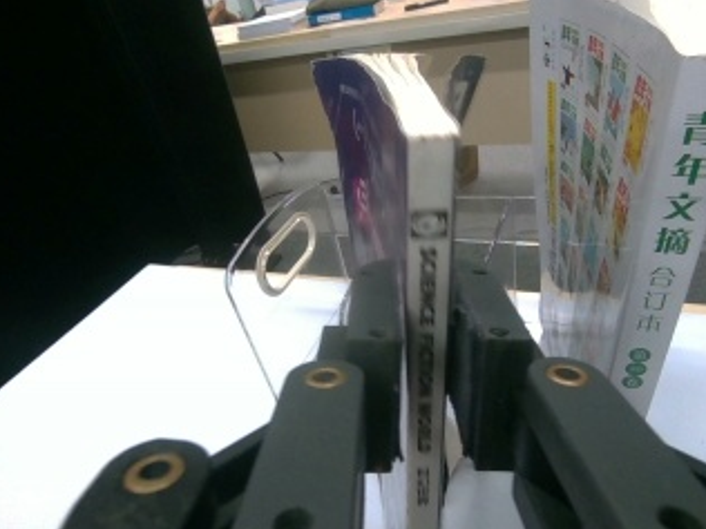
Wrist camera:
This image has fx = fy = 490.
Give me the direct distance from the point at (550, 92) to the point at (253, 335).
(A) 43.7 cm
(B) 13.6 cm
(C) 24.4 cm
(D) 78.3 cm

(C)

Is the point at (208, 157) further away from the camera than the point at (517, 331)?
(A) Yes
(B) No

(A)

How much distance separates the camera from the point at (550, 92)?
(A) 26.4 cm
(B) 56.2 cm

(A)

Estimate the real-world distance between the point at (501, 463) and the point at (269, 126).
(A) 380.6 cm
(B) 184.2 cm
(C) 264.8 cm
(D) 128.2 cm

(B)

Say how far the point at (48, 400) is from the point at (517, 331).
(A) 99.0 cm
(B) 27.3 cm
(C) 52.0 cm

(C)

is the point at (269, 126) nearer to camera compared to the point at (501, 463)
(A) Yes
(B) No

(B)

